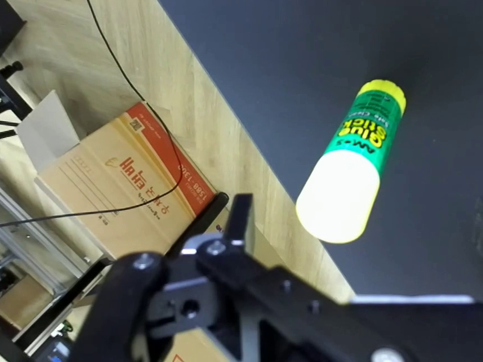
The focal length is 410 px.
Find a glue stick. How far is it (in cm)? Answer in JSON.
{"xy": [338, 194], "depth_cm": 16.9}
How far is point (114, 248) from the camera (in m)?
1.120
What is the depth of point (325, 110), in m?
0.271
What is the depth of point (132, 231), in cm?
116.9
